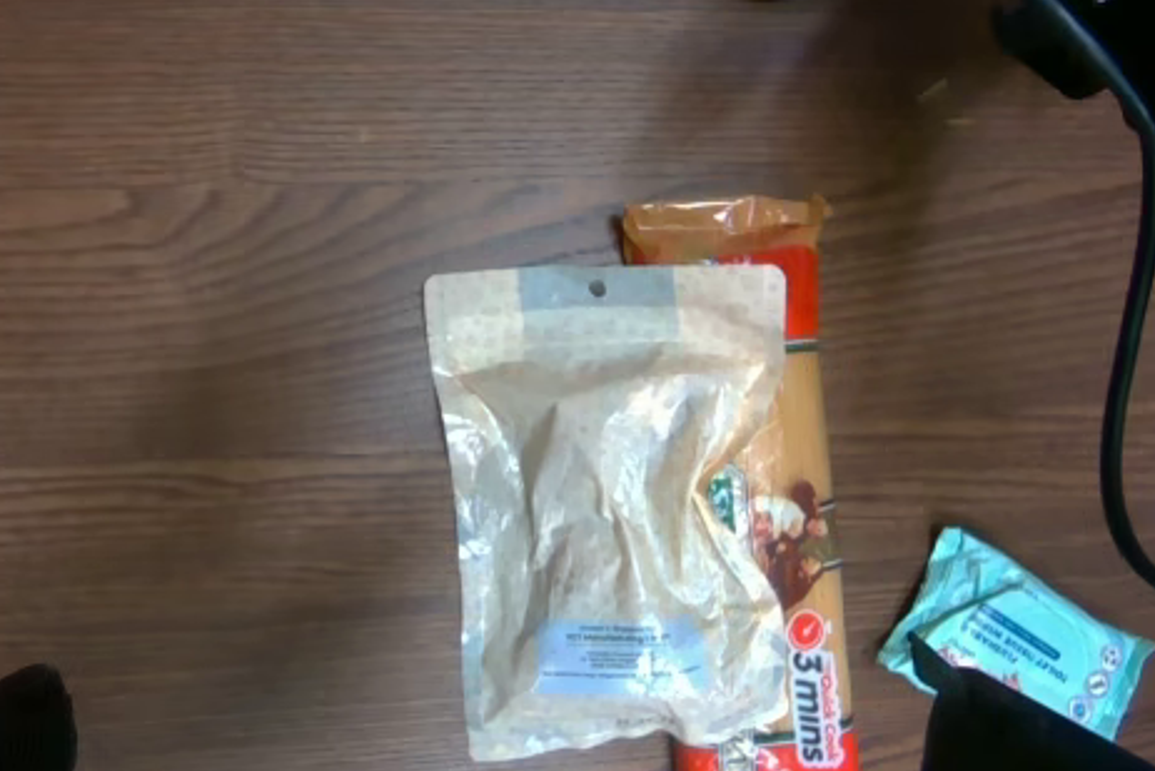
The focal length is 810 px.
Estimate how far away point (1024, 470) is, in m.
0.422
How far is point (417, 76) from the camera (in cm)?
37.6
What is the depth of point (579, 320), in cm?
36.0
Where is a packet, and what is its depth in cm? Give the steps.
Location: (996, 622)
Edge pixels: (919, 598), (1126, 703)
Apparent size = √((1126 − 919)² + (703 − 598)²) = 232 px
Physical size ≈ 12.1 cm
Distance from the camera = focal length × physical size ÷ apparent size = 810 × 12.1 ÷ 232 = 42.2 cm
